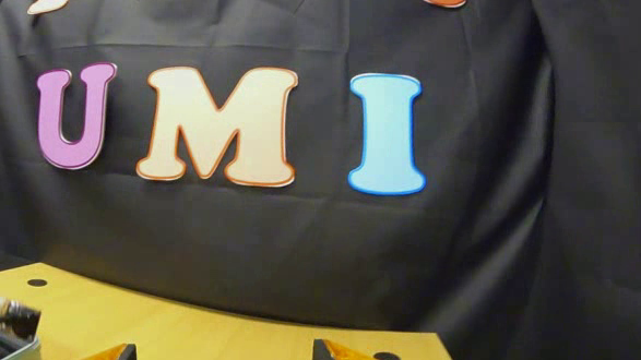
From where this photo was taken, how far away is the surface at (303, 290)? 757mm.
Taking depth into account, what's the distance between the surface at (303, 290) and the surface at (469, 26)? 874mm.
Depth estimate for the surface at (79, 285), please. 681mm.
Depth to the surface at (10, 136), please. 715mm.
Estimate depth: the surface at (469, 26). 803mm.
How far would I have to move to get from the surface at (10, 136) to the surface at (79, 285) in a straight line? 556mm.
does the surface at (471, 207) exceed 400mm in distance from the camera Yes.
